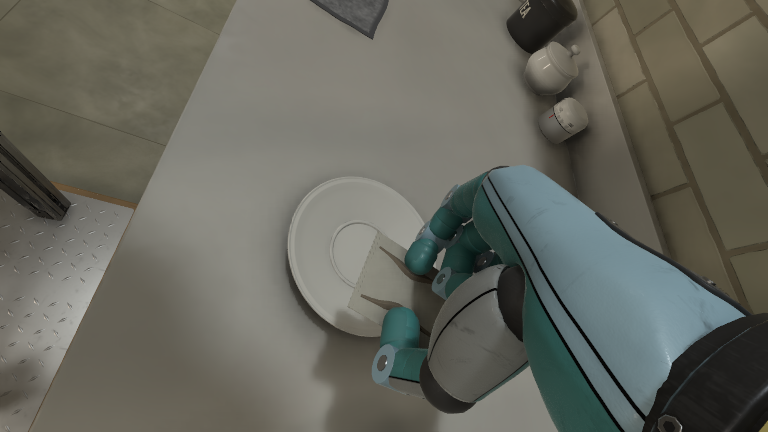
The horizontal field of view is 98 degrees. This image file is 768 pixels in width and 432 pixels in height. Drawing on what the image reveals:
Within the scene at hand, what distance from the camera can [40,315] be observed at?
69.5 centimetres

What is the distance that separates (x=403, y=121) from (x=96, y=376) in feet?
1.208

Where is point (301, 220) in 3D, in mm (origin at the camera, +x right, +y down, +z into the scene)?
(-69, 4, 283)

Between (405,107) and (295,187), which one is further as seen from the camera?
(405,107)

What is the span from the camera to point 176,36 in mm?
1282

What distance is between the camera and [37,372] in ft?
2.177

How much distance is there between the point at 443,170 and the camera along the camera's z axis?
16.92 inches

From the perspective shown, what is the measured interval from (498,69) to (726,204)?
0.387m

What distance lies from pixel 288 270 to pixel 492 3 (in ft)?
2.398

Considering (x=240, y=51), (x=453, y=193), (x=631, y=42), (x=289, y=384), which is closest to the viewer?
(x=453, y=193)

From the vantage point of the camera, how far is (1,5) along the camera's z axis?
1.022 meters

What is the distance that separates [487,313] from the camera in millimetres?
93

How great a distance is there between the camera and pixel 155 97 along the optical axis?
3.789 ft

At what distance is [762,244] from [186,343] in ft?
1.949

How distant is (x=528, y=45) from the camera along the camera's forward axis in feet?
2.278

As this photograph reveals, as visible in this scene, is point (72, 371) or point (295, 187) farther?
point (295, 187)

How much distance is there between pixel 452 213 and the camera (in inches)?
7.10

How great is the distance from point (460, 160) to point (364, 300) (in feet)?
1.090

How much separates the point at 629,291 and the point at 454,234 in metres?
0.116

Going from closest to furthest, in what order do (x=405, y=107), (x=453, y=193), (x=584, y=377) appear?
(x=584, y=377)
(x=453, y=193)
(x=405, y=107)

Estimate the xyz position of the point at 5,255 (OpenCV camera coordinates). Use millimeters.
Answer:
(-790, 82, 702)

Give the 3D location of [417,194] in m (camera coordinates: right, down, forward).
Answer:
(0.039, -0.025, 0.390)

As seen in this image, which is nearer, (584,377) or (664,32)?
(584,377)
